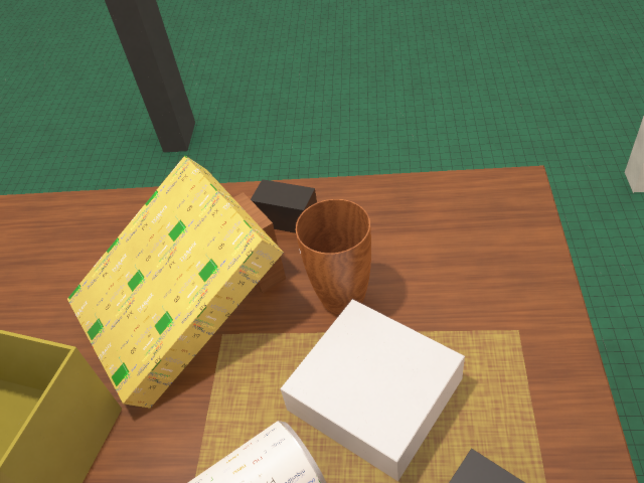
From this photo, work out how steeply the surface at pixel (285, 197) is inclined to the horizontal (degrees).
0 deg
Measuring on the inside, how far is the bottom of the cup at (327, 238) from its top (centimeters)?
11.0 centimeters
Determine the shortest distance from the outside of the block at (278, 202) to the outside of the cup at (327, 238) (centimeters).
6.8 centimeters
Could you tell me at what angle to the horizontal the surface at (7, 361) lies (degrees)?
90 deg
